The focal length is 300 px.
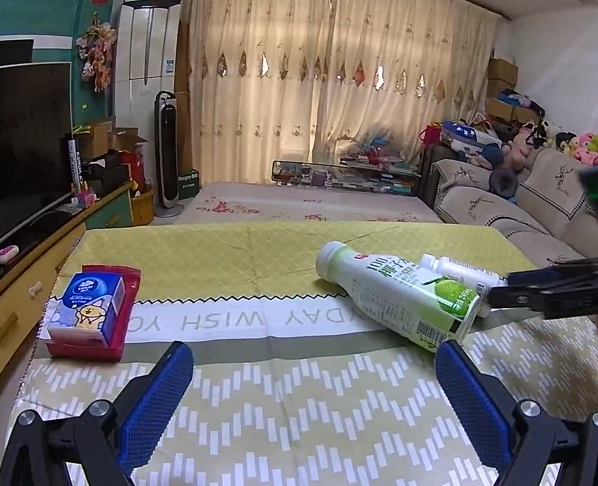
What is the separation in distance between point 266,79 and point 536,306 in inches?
106.94

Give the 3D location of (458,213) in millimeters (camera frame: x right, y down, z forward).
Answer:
(1012, -200, 1703)

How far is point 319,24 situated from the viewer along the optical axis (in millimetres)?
2127

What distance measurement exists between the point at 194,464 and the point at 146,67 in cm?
252.8

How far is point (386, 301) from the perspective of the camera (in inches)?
8.80

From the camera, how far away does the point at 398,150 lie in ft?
8.643

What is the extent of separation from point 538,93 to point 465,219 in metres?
1.608

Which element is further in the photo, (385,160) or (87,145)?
(385,160)

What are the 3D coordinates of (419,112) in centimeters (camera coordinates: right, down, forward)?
(112.2, -125.0, 246.4)

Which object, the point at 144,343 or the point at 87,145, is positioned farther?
the point at 87,145

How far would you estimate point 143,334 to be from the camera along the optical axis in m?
0.208

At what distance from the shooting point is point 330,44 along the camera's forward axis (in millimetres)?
2229

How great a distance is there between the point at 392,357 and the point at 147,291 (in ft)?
0.736

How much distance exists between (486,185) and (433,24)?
64.52 inches

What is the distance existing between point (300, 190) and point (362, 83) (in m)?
1.187

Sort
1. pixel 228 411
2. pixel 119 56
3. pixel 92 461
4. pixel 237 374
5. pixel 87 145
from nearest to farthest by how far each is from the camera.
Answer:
pixel 92 461, pixel 228 411, pixel 237 374, pixel 87 145, pixel 119 56

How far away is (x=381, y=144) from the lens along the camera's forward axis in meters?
2.637

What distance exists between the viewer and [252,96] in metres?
2.430

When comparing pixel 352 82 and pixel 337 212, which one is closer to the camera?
pixel 337 212

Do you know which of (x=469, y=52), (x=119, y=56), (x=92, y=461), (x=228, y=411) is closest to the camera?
(x=92, y=461)

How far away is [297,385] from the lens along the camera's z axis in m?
0.183

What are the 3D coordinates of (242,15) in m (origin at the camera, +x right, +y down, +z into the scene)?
(-0.517, -2.036, 2.048)

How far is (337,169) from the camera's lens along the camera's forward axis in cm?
250.9
